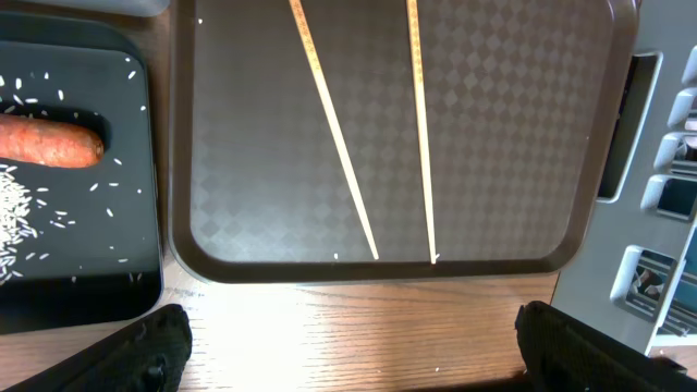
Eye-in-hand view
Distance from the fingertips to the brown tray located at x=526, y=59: 32.9 centimeters.
